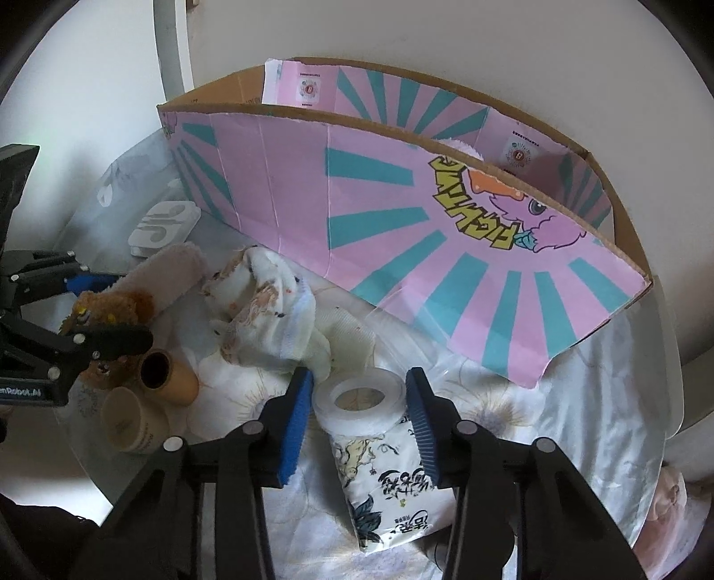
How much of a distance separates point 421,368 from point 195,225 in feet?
0.64

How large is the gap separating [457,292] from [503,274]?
0.084 feet

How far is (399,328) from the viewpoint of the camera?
154mm

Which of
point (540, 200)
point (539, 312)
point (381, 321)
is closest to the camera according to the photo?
point (540, 200)

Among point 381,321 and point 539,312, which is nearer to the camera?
point 539,312

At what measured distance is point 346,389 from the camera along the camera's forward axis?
112 mm

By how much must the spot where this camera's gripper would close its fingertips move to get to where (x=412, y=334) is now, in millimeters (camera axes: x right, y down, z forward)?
(31, -16, 24)

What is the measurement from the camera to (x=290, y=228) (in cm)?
15.2

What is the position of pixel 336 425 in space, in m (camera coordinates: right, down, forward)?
(-0.008, 0.052, 0.104)

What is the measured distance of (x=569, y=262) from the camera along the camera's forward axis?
0.08m

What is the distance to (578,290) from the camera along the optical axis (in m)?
0.09

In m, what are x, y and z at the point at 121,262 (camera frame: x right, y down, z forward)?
(-0.192, -0.030, 0.164)

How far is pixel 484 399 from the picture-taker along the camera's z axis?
0.14 metres

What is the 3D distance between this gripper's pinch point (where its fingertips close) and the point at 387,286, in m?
0.05

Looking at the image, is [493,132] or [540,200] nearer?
[540,200]

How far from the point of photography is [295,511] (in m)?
0.10

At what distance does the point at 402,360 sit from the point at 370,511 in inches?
3.14

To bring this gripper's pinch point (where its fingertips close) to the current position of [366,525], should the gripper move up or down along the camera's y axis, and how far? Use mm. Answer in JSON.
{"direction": "down", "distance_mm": 55}

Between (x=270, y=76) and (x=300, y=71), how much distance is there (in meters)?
0.04

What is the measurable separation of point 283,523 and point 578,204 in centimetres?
27.7

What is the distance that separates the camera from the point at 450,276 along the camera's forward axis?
120 millimetres

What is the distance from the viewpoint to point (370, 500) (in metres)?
0.09

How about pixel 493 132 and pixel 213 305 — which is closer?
pixel 213 305

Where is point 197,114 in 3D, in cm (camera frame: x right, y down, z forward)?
(-9.2, -10.7, 11.4)

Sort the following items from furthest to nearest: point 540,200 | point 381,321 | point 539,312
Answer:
point 381,321 → point 539,312 → point 540,200

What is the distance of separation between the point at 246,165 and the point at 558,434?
9.73 inches

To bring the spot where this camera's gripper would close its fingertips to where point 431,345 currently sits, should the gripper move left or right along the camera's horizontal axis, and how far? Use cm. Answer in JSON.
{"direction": "right", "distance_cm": 4.1}
